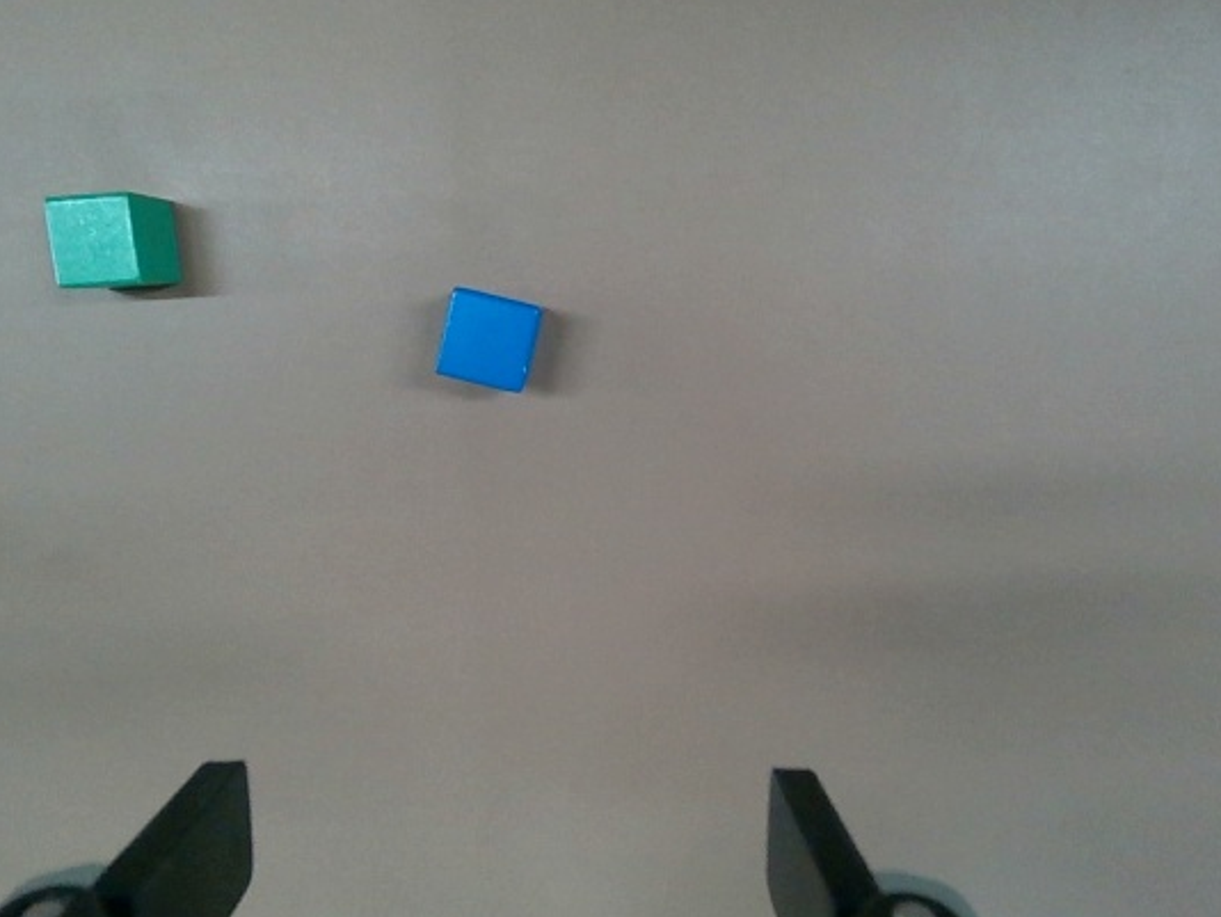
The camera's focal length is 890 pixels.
Would moving the gripper leftward in the image take it from the blue block seen at (488,348) toward the green cube seen at (110,241)?
A: no
B: yes
B
To pass between the blue block seen at (488,348) and the green cube seen at (110,241) without going around either, which side of the green cube seen at (110,241) should the fingers skim past, right or left?
A: left
B: right
B
